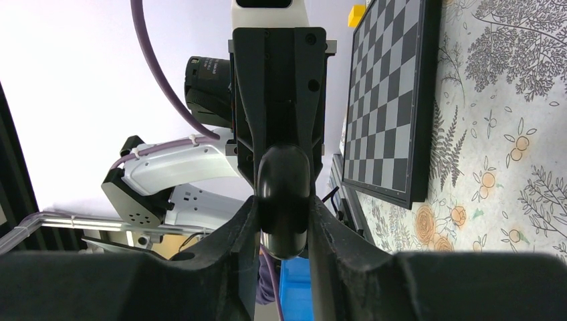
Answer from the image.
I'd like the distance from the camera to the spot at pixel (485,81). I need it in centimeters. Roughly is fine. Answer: 22 centimeters.
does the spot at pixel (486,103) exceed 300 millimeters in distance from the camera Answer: No.
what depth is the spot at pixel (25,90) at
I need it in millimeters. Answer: 765 millimeters.
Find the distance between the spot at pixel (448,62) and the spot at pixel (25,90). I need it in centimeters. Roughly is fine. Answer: 99 centimeters.
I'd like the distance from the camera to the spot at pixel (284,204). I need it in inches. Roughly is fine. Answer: 5 inches.
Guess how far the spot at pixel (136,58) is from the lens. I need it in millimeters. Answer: 714 millimeters.
